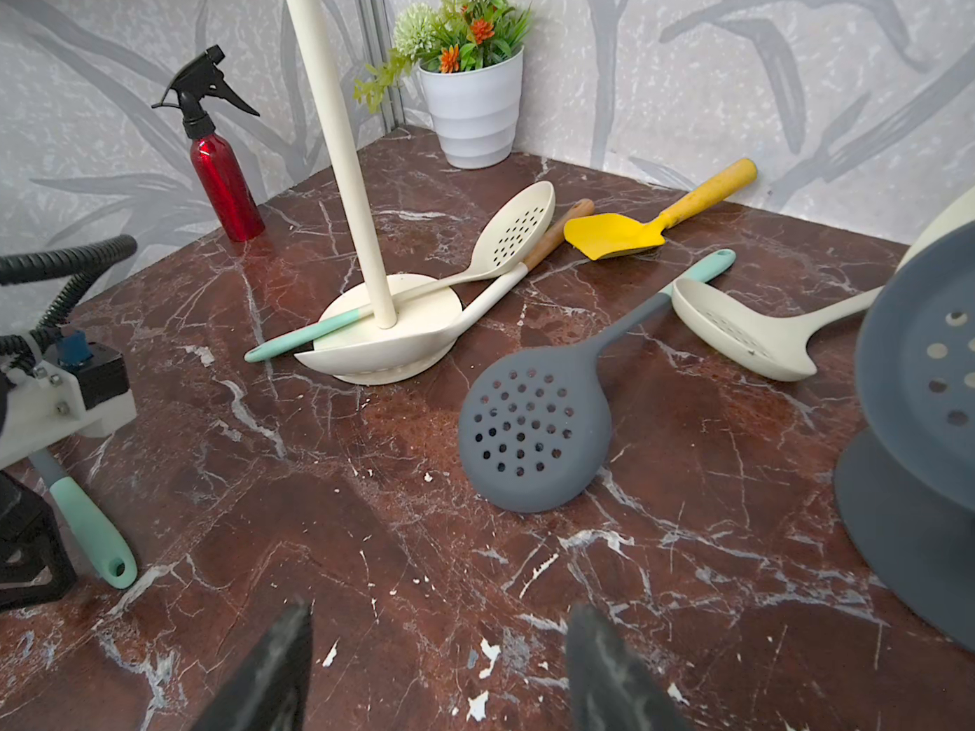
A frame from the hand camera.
Find the distance between the mint-tipped handle at pixel x=317, y=330 and the camera. [inches]
Answer: 17.0
how far is the mint-and-grey handle at pixel x=102, y=542 in front of gripper along the direction its pointing
[inches]
Answer: 6.5
Give the lateral move that would center the gripper on the mint-tipped handle at pixel x=317, y=330. [inches] Count right as positive.
Answer: -4.4
